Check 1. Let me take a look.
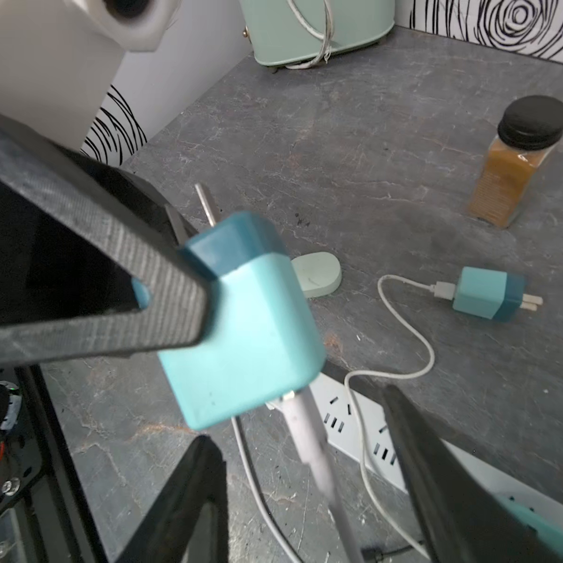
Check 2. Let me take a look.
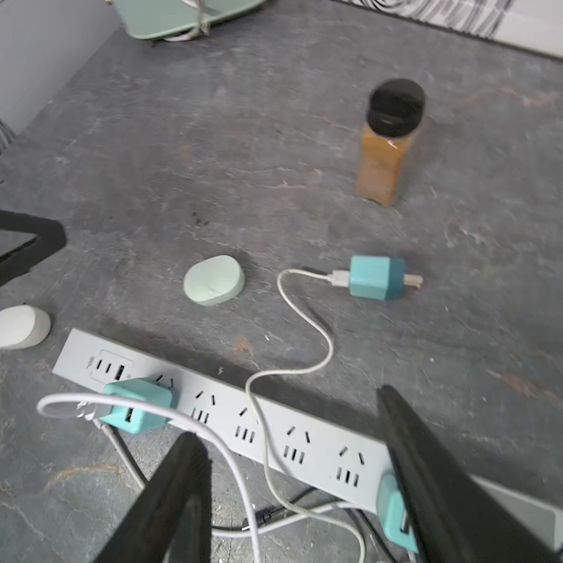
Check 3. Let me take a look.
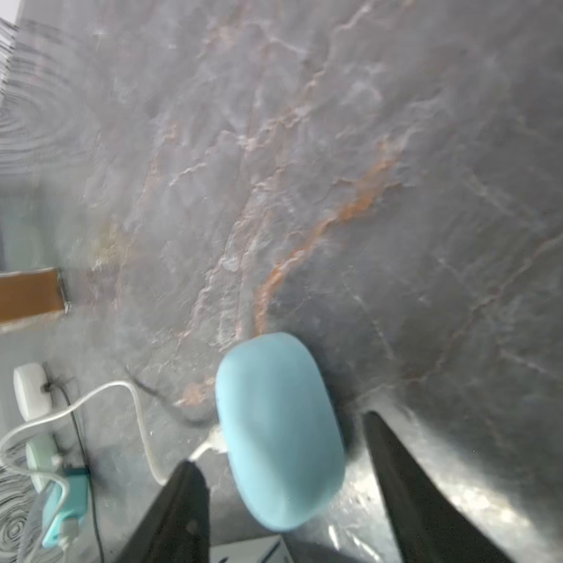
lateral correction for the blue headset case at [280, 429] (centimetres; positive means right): -0.6
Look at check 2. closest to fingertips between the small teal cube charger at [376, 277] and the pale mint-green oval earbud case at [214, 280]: small teal cube charger
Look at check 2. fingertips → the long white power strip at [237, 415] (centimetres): 18.5
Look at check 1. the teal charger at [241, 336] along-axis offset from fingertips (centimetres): 0.8
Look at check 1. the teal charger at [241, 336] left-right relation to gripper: left
